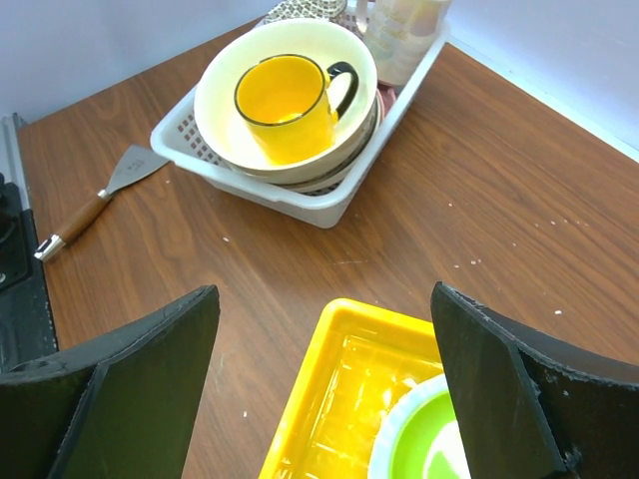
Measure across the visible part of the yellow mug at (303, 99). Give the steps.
True span ≈ 11.6 cm
Opposite edges: (251, 131), (353, 69)
Span in pixels = sqrt((353 - 251)^2 + (131 - 69)^2) = 119 px
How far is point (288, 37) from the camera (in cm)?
42.7
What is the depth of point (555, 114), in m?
0.53
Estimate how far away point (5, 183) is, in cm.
61.2
